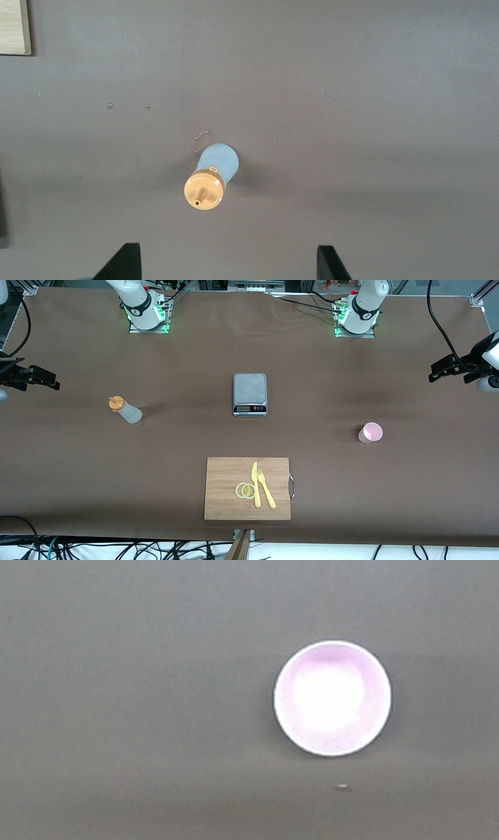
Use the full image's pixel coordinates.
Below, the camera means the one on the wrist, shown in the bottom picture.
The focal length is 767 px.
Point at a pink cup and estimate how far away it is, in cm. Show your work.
Position in the image: (334, 697)
Edges: (273, 698), (391, 698)
Size in the image = 391 - 273 = 118 px
True size ≈ 8.6 cm
Depth = focal length * true size / size in the image = 767 * 8.6 / 118 = 55.9 cm
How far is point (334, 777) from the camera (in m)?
0.597
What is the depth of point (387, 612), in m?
0.576
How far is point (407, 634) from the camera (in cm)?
57.9
